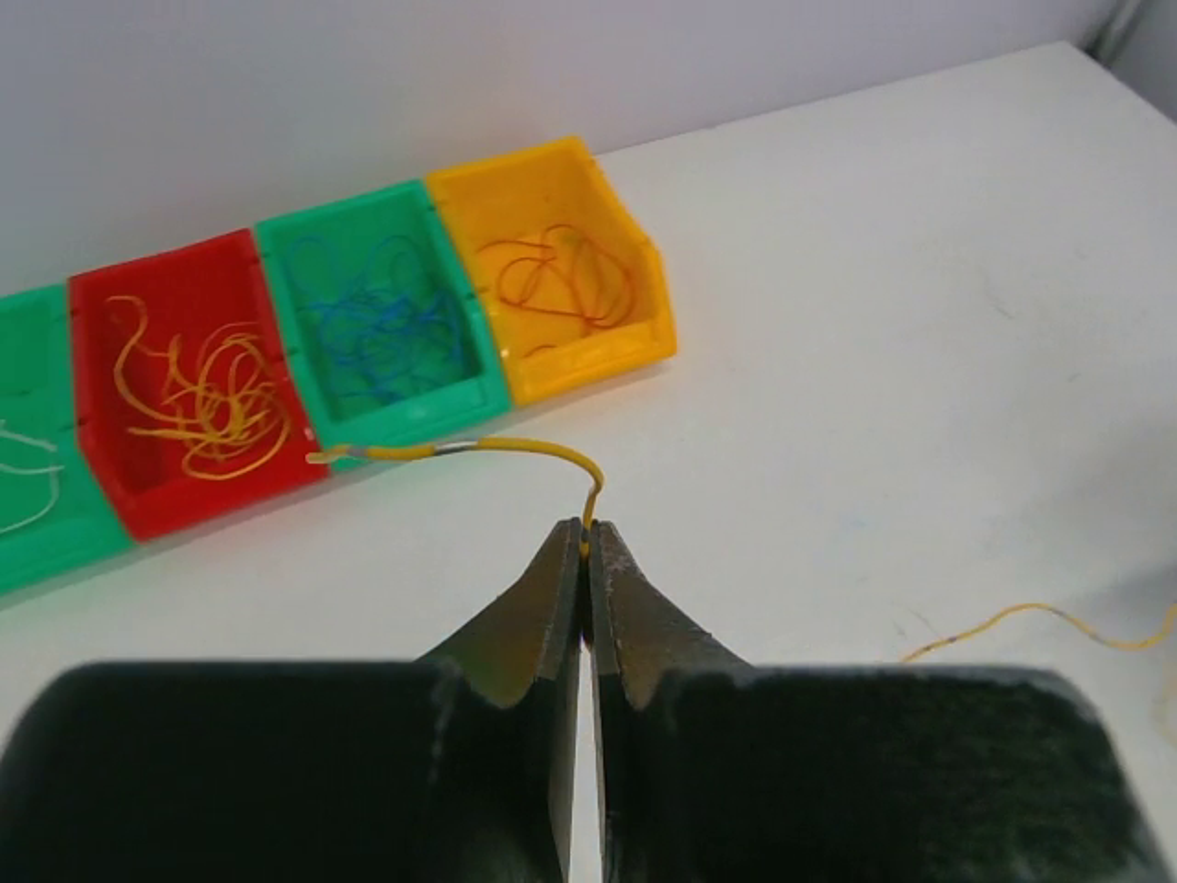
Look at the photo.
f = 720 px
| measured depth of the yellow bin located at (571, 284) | 21.7 inches |
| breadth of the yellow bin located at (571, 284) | 4.7 inches |
